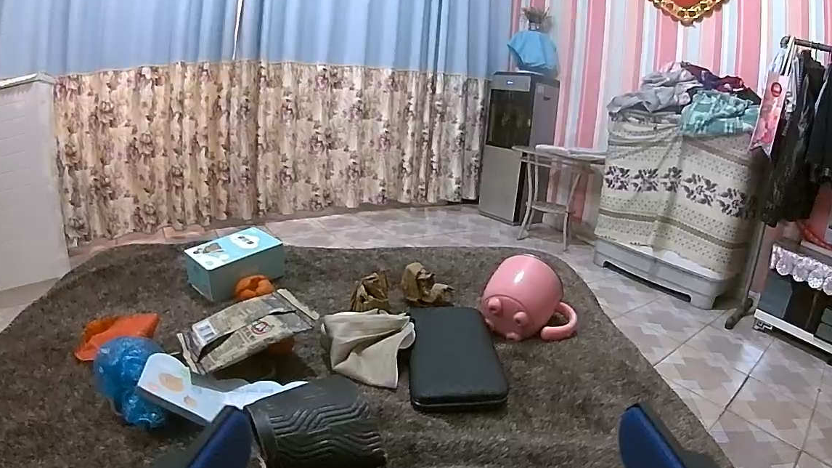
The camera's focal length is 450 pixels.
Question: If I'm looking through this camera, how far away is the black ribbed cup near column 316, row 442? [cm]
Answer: The camera is 24.7 centimetres from the black ribbed cup near column 316, row 442.

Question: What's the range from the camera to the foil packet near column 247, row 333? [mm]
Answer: I'd say 363 millimetres.

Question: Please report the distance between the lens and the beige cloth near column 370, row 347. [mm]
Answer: Approximately 395 millimetres.

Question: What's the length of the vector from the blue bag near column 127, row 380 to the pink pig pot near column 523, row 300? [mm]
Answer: Close to 370 millimetres.

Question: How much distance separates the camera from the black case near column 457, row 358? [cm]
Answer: 39.6 centimetres.

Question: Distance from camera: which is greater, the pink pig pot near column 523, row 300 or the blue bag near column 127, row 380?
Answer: The pink pig pot lies farther out.

